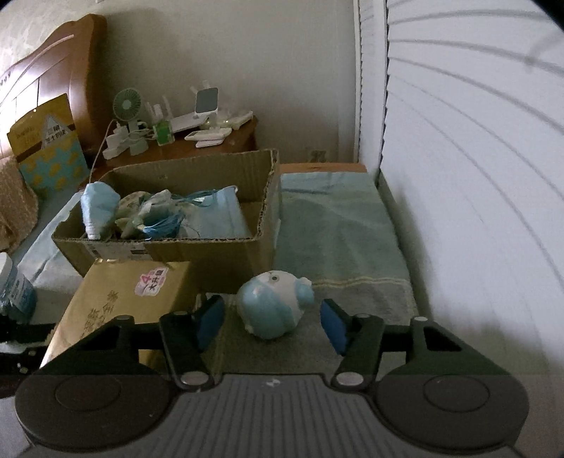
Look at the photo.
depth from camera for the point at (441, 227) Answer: 7.2 in
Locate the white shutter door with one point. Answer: (458, 175)
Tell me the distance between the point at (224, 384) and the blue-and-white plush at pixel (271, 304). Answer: 4.2 in
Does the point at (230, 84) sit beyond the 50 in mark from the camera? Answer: No
